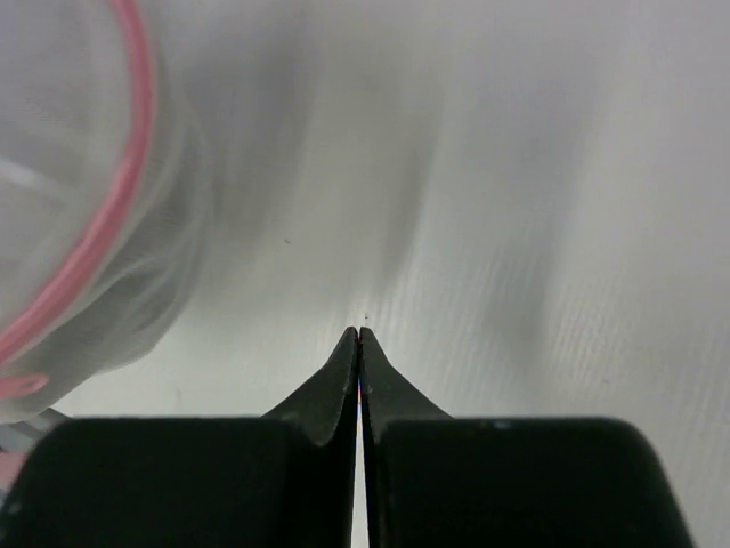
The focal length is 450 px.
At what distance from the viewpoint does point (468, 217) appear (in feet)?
0.709

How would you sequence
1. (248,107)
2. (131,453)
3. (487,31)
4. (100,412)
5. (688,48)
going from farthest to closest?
(100,412), (248,107), (487,31), (688,48), (131,453)

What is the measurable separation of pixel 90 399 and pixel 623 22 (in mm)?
386

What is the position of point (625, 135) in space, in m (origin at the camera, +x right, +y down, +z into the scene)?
(0.113, -0.060, 0.190)

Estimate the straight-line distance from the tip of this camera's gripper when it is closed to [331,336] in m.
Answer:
0.098

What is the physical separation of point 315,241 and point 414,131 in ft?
0.256

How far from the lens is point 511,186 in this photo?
0.208 metres

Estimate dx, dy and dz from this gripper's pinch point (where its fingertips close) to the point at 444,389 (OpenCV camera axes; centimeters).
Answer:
(4.3, 3.7, 7.5)

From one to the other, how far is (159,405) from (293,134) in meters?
0.196

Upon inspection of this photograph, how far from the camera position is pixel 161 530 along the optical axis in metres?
0.030

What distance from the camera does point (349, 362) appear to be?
112mm

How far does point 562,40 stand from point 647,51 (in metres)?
0.034

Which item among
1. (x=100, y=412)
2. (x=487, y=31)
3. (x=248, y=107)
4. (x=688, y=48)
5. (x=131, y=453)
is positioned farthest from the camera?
(x=100, y=412)

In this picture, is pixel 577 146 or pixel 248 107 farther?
pixel 248 107

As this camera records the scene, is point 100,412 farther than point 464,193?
Yes

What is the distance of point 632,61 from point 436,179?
0.096 metres

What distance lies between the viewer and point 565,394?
0.668 ft

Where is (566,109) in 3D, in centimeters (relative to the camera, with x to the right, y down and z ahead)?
(9.1, -7.4, 19.8)

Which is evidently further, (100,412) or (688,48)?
(100,412)

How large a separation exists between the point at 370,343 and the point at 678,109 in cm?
16.5

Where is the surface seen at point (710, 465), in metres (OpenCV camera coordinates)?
(0.145, 0.079, 0.185)

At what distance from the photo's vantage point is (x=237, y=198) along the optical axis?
263mm

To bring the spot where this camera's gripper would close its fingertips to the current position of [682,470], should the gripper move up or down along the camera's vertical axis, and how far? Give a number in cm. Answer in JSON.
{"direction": "down", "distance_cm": 6.3}

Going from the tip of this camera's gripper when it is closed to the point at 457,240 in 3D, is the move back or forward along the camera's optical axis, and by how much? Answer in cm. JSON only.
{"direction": "forward", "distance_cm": 6.9}

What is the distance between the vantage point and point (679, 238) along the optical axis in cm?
18.5

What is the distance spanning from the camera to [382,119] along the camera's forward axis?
0.753ft

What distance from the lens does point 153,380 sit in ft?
0.965
